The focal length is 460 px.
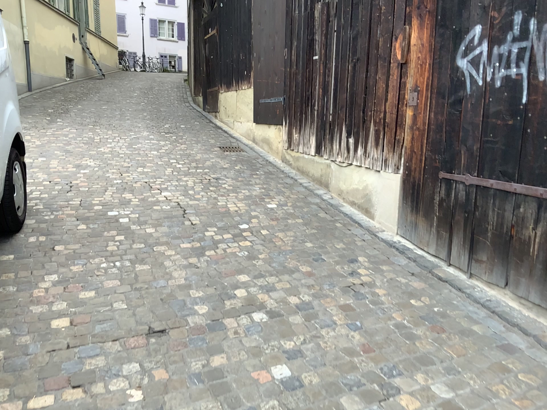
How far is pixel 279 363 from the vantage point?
7.36 ft

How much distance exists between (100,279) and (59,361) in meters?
0.88

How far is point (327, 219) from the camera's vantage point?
4.49 meters

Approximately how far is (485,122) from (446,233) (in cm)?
86

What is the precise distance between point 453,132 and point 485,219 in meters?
0.68

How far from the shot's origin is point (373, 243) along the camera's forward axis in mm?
3914

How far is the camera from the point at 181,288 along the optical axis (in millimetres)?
2961

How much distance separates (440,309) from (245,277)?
1.27 metres

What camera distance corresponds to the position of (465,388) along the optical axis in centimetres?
212

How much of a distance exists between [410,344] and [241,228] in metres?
2.02

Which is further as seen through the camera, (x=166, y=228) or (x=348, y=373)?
(x=166, y=228)

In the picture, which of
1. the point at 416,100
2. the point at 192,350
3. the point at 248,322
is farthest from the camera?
the point at 416,100

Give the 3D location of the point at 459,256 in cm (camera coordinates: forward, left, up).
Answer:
(329, -137, -37)

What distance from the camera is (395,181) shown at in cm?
403

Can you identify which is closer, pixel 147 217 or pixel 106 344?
pixel 106 344

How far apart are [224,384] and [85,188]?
3511 millimetres

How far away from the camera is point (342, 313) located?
8.95ft

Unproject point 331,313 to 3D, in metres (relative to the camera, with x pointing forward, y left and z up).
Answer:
(2.72, -0.37, -0.65)

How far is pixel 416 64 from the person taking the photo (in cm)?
363

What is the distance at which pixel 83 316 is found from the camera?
2561 millimetres

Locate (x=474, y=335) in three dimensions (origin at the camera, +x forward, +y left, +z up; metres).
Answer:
(2.56, -1.15, -0.73)

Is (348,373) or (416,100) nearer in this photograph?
(348,373)

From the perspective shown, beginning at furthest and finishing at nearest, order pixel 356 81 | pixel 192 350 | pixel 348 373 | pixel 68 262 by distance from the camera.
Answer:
1. pixel 356 81
2. pixel 68 262
3. pixel 192 350
4. pixel 348 373
